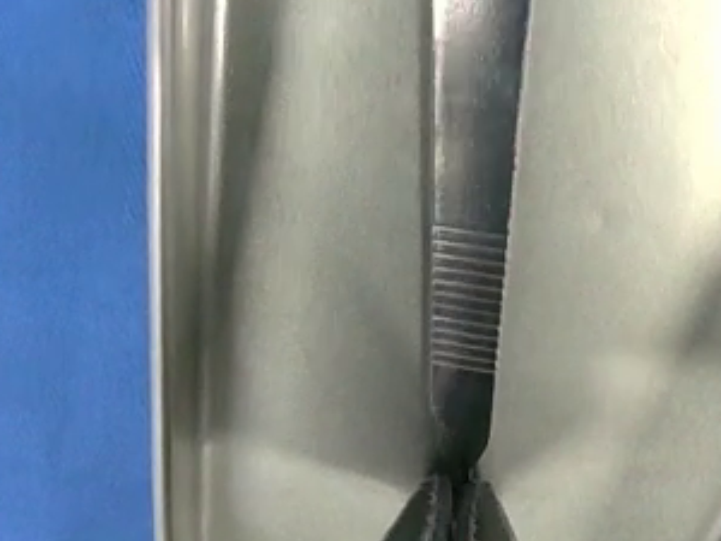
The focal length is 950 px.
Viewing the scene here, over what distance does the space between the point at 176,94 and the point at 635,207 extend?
5.5 cm

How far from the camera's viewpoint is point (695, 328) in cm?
12.6

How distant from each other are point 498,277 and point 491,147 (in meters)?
0.019

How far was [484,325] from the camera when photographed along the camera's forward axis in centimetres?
12.8

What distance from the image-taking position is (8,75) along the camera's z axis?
0.111 m

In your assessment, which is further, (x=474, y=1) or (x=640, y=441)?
(x=640, y=441)

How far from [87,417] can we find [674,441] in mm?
87

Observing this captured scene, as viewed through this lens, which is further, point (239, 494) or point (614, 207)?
point (239, 494)

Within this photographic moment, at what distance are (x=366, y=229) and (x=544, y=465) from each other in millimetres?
50

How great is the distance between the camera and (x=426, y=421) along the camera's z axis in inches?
5.48

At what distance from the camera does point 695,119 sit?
10.9 cm

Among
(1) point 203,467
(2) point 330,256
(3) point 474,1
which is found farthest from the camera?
(1) point 203,467

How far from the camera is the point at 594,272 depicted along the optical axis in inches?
4.81

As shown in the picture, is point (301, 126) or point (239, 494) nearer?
point (301, 126)

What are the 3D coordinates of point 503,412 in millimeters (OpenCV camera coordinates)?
(21, 21, 138)

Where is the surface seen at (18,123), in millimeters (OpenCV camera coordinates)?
(-38, -16, 114)

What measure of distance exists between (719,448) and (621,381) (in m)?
0.022

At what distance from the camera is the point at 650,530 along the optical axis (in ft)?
0.497

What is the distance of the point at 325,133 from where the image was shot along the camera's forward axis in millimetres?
113

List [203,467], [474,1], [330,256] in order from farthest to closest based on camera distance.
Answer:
[203,467], [330,256], [474,1]

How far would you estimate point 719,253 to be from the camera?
119 millimetres

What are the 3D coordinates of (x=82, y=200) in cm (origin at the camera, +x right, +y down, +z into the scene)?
(-3.2, -0.8, 11.9)
